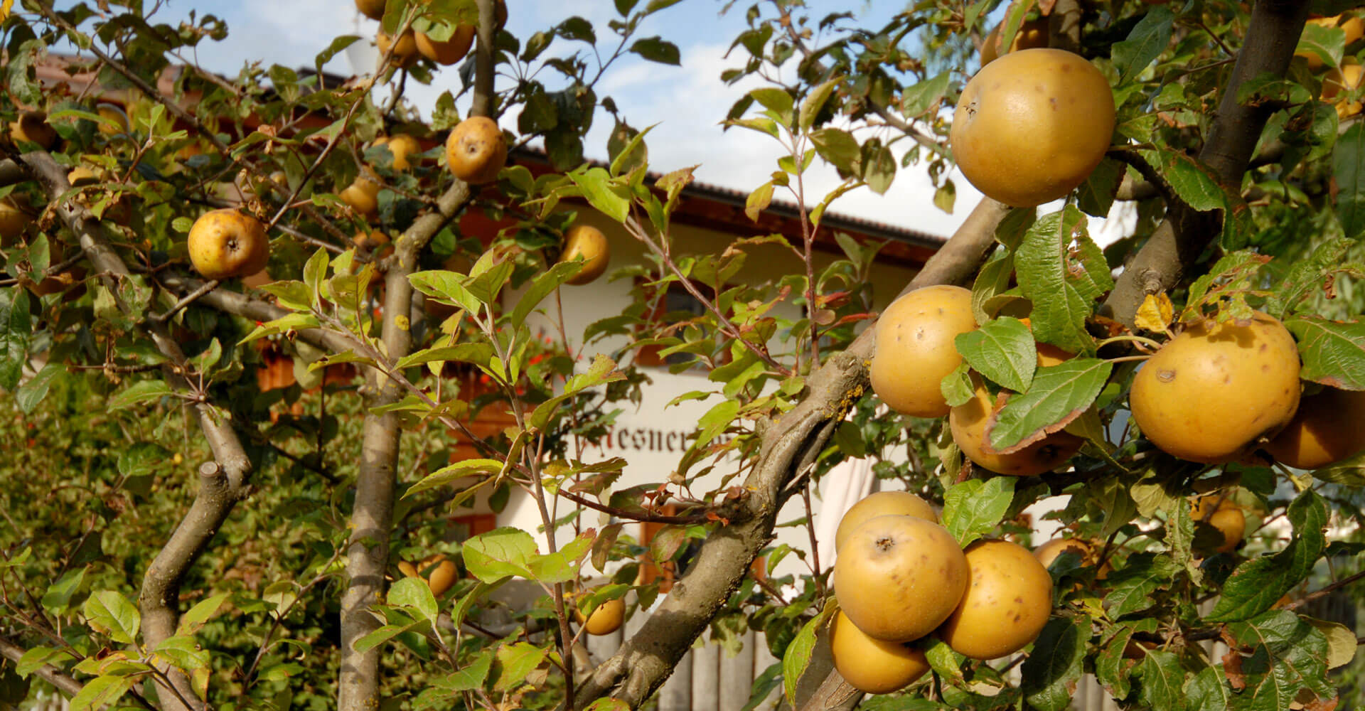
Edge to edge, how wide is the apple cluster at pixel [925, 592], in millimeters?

It's about 114 mm across.

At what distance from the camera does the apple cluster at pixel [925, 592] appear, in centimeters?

60.5 cm from the camera.

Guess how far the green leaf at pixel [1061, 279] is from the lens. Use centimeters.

Estimated at 55.9 cm.

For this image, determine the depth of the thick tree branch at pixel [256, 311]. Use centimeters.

It's 105.1 cm away.

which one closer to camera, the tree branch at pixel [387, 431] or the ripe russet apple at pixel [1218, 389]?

The ripe russet apple, it seems.

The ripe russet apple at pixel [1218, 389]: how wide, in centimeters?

Looks like 8.0 cm.

